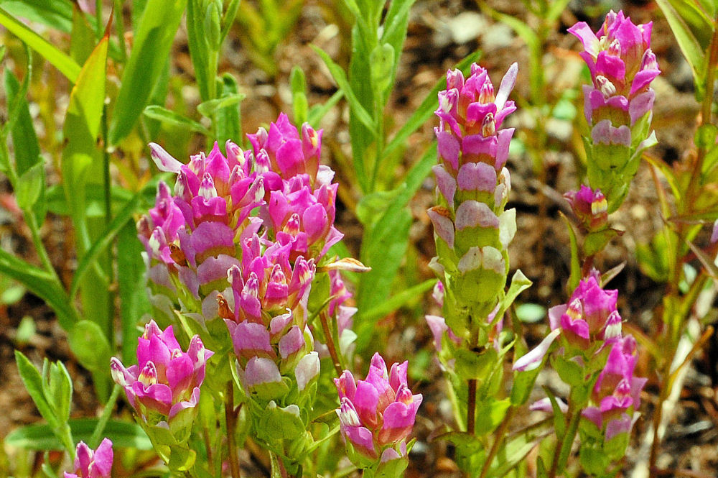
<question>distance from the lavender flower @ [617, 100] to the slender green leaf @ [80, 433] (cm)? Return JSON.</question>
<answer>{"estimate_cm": 17.0}</answer>
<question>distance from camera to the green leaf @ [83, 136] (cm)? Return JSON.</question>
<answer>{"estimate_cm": 34.0}</answer>
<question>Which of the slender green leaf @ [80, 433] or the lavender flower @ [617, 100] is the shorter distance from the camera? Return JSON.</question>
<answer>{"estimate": "lavender flower"}</answer>
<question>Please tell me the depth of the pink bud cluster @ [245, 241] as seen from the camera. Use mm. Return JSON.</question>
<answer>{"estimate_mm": 241}</answer>
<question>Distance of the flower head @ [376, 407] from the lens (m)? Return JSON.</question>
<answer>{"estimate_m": 0.243}</answer>
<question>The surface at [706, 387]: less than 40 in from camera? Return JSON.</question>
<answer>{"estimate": true}</answer>
